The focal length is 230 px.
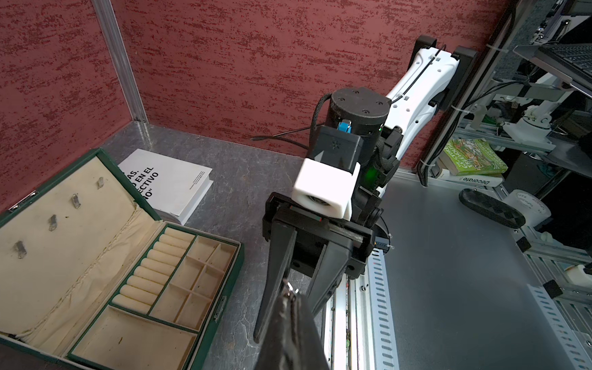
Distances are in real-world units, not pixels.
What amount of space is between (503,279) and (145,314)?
0.739 meters

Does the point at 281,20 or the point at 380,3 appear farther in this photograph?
the point at 281,20

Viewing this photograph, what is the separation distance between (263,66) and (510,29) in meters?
0.589

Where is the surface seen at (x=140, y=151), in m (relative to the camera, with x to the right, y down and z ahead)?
(-0.425, -0.085, 0.611)

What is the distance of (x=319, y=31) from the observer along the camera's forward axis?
585 mm

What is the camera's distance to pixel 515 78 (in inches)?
22.87

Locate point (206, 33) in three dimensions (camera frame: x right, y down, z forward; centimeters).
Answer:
(-25.5, -40.4, 63.0)

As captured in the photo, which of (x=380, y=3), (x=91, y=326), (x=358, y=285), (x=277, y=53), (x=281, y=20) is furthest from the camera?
(x=277, y=53)

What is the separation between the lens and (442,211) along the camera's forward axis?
2.220 ft

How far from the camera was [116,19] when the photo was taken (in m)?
0.644

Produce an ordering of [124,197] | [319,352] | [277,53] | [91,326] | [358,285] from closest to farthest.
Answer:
[319,352], [91,326], [124,197], [358,285], [277,53]

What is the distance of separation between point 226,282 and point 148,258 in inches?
5.97

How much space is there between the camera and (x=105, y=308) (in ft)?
1.141

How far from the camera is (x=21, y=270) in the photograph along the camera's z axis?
288mm

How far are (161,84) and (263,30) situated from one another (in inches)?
15.83

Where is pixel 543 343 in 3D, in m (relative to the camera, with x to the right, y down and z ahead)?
(0.481, 0.288, 0.464)

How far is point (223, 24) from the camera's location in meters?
0.610

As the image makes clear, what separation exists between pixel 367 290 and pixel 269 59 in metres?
0.612

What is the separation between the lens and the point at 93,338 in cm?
33.3

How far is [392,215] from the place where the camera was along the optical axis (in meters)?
0.643

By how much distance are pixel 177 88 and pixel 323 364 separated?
0.872 metres

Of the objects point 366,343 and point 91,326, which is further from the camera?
point 366,343

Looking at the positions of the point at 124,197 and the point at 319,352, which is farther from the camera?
the point at 124,197
